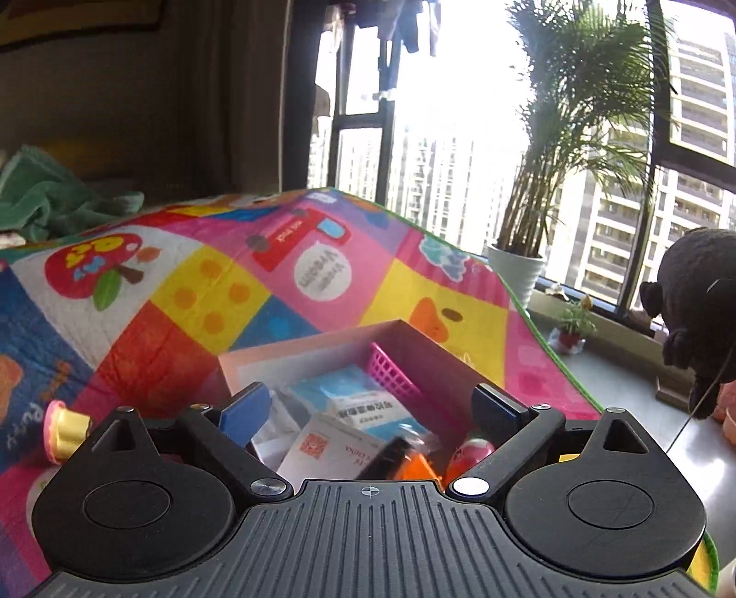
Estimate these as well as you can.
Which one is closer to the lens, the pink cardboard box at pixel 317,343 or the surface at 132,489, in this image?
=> surface at 132,489
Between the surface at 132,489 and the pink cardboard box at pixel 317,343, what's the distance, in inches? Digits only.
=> 11
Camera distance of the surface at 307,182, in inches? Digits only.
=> 41
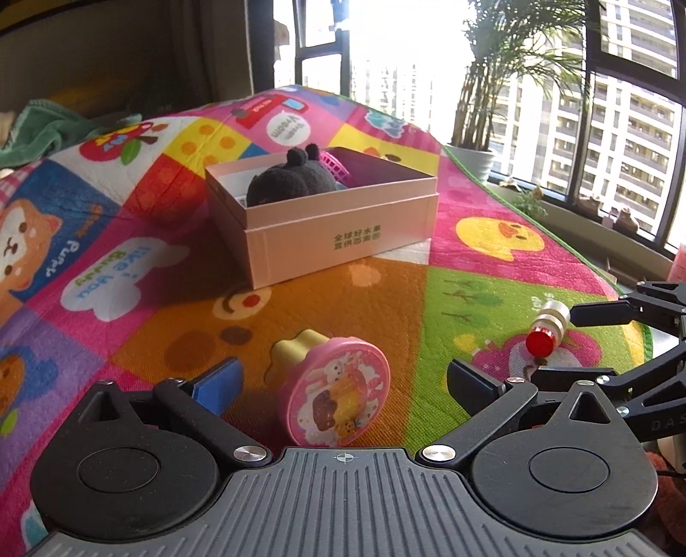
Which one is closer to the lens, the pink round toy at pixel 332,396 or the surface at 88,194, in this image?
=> pink round toy at pixel 332,396
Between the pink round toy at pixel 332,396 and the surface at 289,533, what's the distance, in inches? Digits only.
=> 4
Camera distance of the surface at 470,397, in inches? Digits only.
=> 5
